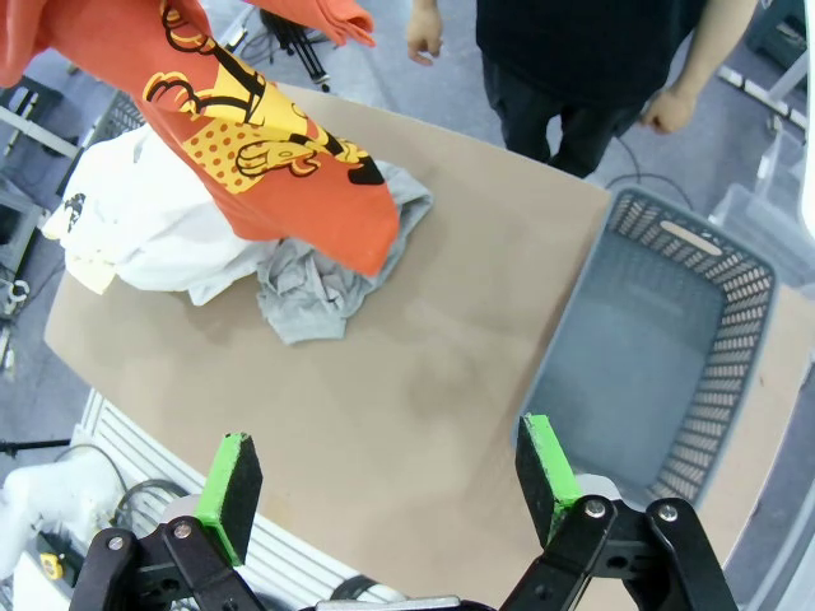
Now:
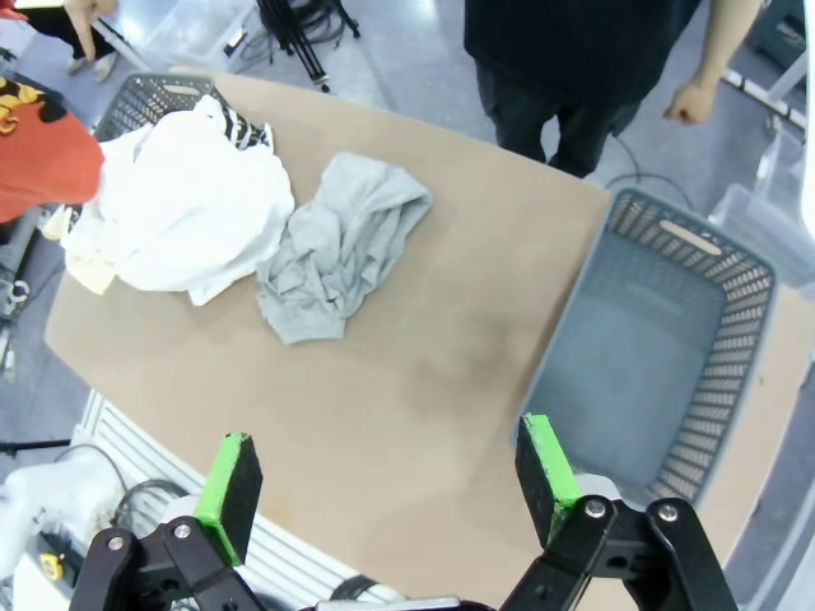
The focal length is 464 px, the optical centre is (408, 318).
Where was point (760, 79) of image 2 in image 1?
[761, 79]
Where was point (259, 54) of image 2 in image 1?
[259, 53]
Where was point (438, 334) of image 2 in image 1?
[438, 334]
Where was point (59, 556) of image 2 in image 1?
[59, 556]
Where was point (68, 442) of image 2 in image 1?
[67, 442]
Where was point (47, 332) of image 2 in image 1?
[47, 332]
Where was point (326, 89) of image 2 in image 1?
[326, 89]
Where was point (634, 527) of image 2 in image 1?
on the gripper
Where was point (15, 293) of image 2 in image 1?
[15, 292]
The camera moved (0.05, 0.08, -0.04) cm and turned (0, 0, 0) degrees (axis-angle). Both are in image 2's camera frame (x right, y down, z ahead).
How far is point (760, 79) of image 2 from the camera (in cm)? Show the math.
Match in image 1: (761, 79)
Lens distortion: too large to triangulate
Estimated depth: about 137.5 cm
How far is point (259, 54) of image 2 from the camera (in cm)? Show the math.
Match in image 1: (259, 53)
Lens distortion: too large to triangulate
Estimated depth: about 174.5 cm
